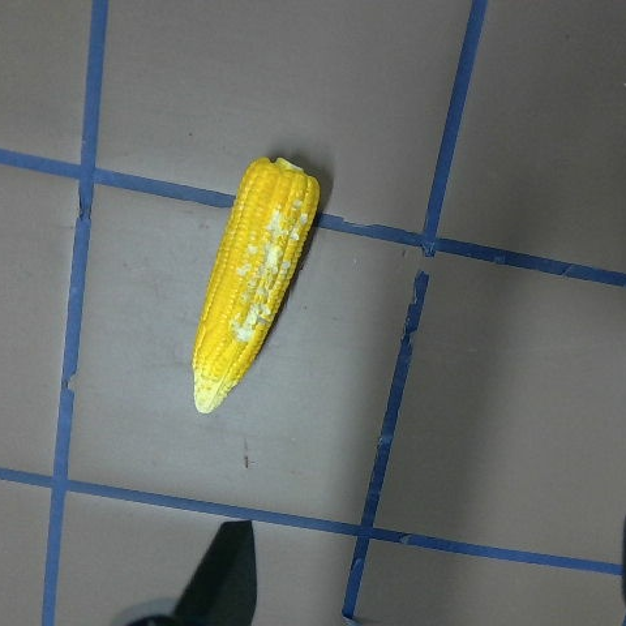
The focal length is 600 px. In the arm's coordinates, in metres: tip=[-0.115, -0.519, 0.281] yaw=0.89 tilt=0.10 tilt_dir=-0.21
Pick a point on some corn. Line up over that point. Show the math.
Corn: pixel (274, 208)
Spot straight below the gripper: (388, 315)
Gap right in the image ~ -0.071 m
Gap up in the image ~ 0.080 m
Image right, in the arm's axes = (cos(yaw), sin(yaw)) = (cos(0.89), sin(0.89)) = (0.629, 0.777)
Image up, in the arm's axes = (-sin(yaw), cos(yaw)) = (-0.777, 0.629)
Move = gap right * image right + gap up * image up = -0.071 * (0.629, 0.777) + 0.080 * (-0.777, 0.629) = (-0.107, -0.005) m
New position = tip + move = (-0.115, -0.519) + (-0.107, -0.005) = (-0.222, -0.524) m
Distance to move = sqrt((-0.107)**2 + (-0.005)**2) = 0.107 m
Lined up already (within 0.02 m)? 0.107 >= 0.02, so no
